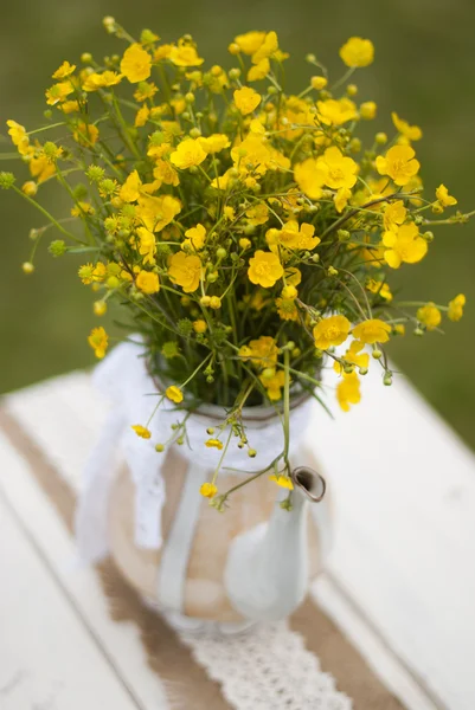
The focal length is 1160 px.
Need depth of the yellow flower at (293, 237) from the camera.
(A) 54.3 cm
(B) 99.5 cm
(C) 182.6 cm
A
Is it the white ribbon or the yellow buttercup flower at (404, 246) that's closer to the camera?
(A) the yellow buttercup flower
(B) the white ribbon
A
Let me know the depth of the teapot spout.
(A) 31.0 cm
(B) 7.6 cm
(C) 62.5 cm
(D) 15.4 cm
C
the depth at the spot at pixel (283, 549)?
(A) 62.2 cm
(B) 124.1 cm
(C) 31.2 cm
A
